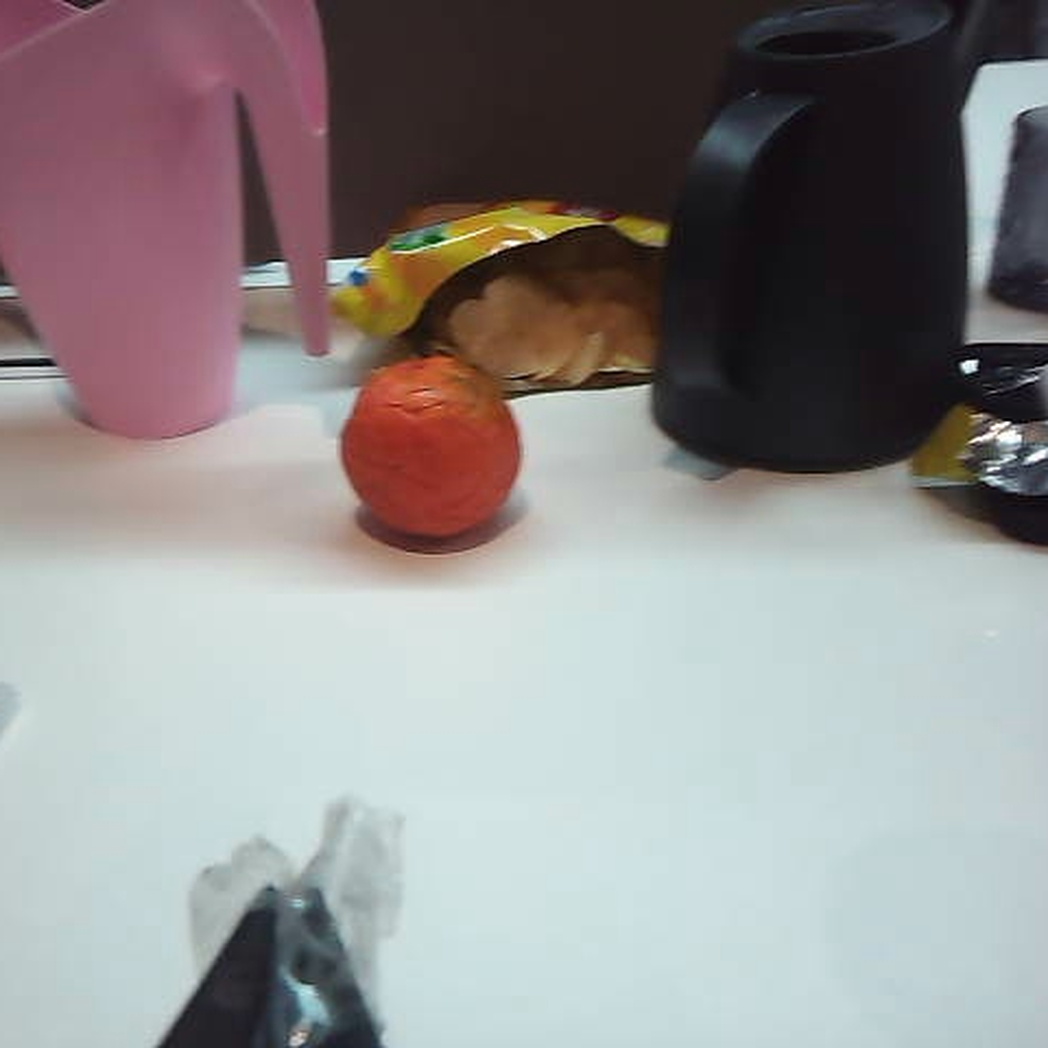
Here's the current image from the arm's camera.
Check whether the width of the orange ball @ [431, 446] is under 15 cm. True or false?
true
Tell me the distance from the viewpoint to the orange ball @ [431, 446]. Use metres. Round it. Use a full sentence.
In this image, the depth of the orange ball @ [431, 446] is roughly 0.37 m.
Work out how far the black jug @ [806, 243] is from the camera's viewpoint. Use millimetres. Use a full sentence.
Relative to the camera, the black jug @ [806, 243] sits at a depth of 385 mm.
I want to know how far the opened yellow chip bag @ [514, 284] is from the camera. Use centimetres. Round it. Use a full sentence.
The opened yellow chip bag @ [514, 284] lies at roughly 54 cm from the camera.
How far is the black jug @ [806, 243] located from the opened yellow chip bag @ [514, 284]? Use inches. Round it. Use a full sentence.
The direct distance between the black jug @ [806, 243] and the opened yellow chip bag @ [514, 284] works out to 7 in.
